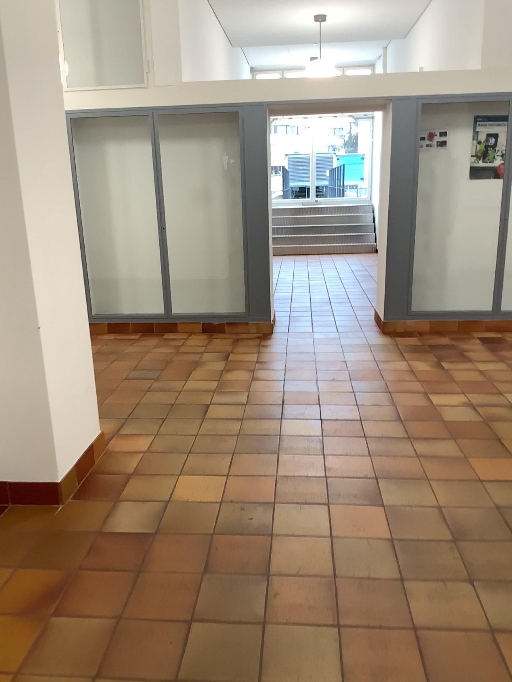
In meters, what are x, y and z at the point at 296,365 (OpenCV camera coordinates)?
(0.34, 0.26, 4.70)

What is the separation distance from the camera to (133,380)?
174 inches

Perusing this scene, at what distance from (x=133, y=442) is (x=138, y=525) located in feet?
2.81

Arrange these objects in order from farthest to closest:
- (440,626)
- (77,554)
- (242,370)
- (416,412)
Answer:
(242,370) → (416,412) → (77,554) → (440,626)

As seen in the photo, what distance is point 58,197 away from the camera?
106 inches

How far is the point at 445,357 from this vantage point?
15.8 ft

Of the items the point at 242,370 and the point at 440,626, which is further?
the point at 242,370

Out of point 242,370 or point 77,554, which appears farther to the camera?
point 242,370

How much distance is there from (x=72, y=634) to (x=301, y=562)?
88 cm

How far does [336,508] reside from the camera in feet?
8.58

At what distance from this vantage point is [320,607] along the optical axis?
2.01 meters

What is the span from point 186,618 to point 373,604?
0.66 m

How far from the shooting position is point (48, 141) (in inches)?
101

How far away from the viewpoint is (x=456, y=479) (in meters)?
2.83

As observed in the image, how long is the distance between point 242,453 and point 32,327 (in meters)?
1.34

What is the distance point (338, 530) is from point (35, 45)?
2.47 meters

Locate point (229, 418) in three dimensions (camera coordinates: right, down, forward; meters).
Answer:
(-0.17, 0.55, 3.67)

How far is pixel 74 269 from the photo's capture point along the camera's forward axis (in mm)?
2844

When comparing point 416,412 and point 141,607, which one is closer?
point 141,607

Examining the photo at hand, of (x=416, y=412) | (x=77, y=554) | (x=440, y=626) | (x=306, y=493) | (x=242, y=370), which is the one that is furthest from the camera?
(x=242, y=370)

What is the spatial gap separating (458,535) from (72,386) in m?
1.92

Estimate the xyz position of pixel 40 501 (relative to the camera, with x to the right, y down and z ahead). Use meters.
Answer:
(-1.02, 0.80, 2.70)

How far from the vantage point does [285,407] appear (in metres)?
3.83
